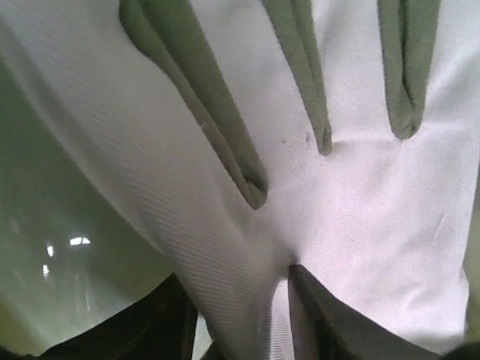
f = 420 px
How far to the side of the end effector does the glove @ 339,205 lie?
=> right by 3.4 cm
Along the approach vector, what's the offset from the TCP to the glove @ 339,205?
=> around 1.9 cm
